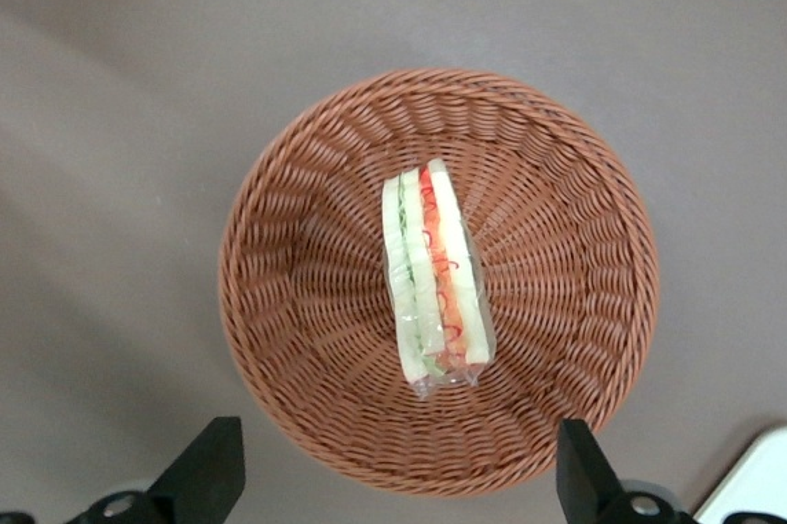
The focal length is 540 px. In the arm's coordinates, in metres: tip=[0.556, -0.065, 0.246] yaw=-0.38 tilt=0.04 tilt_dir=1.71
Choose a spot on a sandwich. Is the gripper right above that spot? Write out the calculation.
Sandwich: pixel (436, 274)
Spot straight below the gripper: (425, 321)
Error right in the picture ≈ 0.005 m
Error up in the picture ≈ 0.022 m
Picture right, in the arm's axes = (cos(yaw), sin(yaw)) = (cos(-0.38), sin(-0.38)) = (0.929, -0.371)
Picture up, in the arm's axes = (-sin(yaw), cos(yaw)) = (0.371, 0.929)
Move = error right × picture right + error up × picture up = 0.005 × (0.929, -0.371) + 0.022 × (0.371, 0.929) = (0.013, 0.019) m
Target = tip + move = (0.556, -0.065) + (0.013, 0.019) = (0.569, -0.046) m
Distance to move = √(0.013² + 0.019²) = 0.023 m
Lined up (within 0.02 m)? 0.023 ≥ 0.02, so no
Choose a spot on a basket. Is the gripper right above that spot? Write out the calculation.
Basket: pixel (304, 332)
Spot straight below the gripper: (425, 321)
Error right in the picture ≈ -0.099 m
Error up in the picture ≈ -0.035 m
Picture right, in the arm's axes = (cos(yaw), sin(yaw)) = (cos(-0.38), sin(-0.38)) = (0.929, -0.371)
Picture up, in the arm's axes = (-sin(yaw), cos(yaw)) = (0.371, 0.929)
Move = error right × picture right + error up × picture up = -0.099 × (0.929, -0.371) + (-0.035) × (0.371, 0.929) = (-0.105, 0.004) m
Target = tip + move = (0.556, -0.065) + (-0.105, 0.004) = (0.451, -0.061) m
Distance to move = √((-0.105)² + 0.004²) = 0.105 m
Lined up (within 0.02 m)? 0.105 ≥ 0.02, so no
